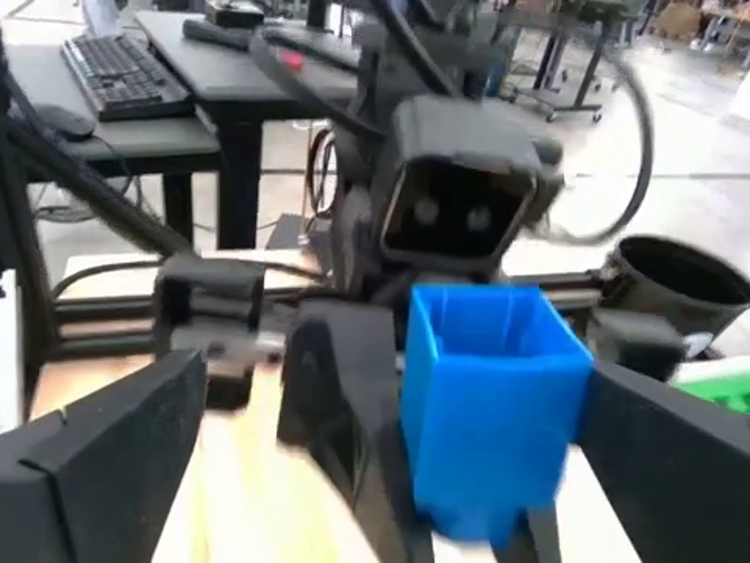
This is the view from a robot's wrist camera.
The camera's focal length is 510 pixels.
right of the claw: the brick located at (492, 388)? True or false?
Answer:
True
